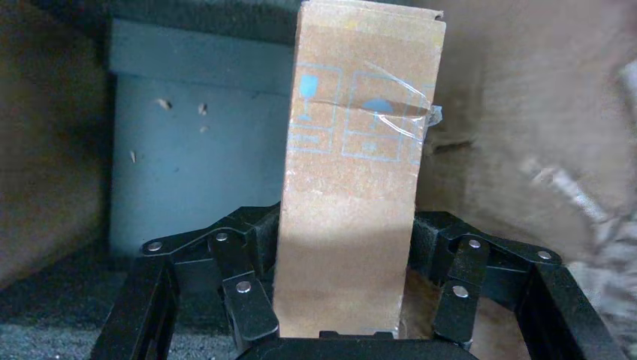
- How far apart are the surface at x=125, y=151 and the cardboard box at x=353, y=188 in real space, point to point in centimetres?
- 27.3 centimeters
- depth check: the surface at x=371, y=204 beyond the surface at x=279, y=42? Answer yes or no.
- no
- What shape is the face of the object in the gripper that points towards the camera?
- A long rectangle
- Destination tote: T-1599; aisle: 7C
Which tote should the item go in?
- The item should go in tote T-1599.
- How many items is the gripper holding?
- The gripper is holding one item.
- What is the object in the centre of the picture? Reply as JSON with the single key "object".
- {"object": "cardboard box"}
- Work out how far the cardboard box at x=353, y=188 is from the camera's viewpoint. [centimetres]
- 12.5 centimeters
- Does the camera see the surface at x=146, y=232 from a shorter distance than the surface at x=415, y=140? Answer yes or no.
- no
